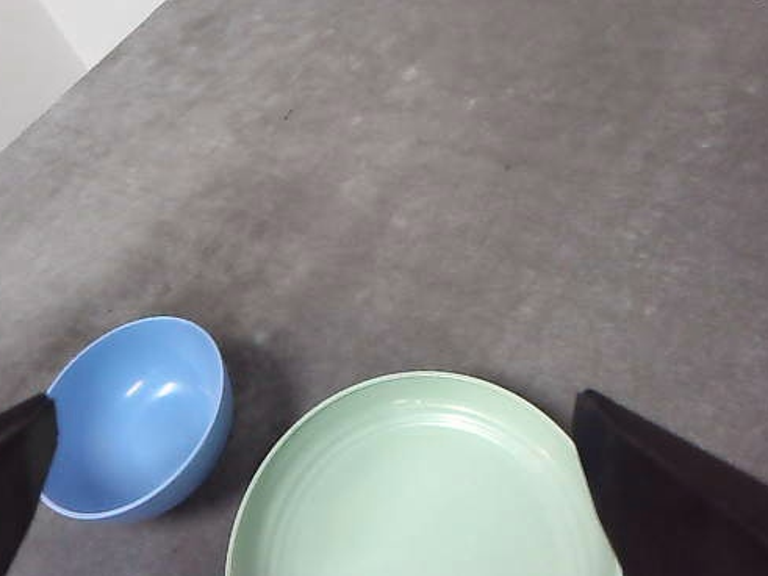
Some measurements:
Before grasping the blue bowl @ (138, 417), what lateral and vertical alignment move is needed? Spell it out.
left by five inches and down by eight inches

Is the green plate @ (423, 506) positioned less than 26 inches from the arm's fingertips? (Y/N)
Y

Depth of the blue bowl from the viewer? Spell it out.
nineteen inches

